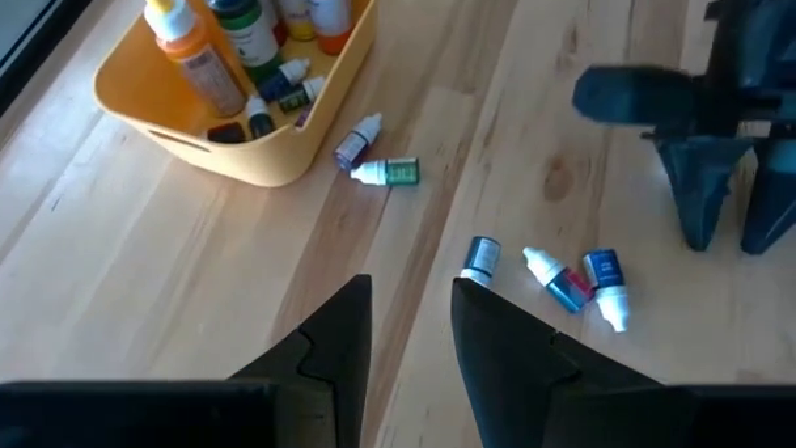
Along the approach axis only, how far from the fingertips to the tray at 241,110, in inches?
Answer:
10.4 inches.
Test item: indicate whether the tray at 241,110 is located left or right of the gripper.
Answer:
Left.
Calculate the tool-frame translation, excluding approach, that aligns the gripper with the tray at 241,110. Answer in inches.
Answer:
5.0 inches left, 0.9 inches up.
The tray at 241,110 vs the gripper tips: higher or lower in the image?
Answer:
Higher.
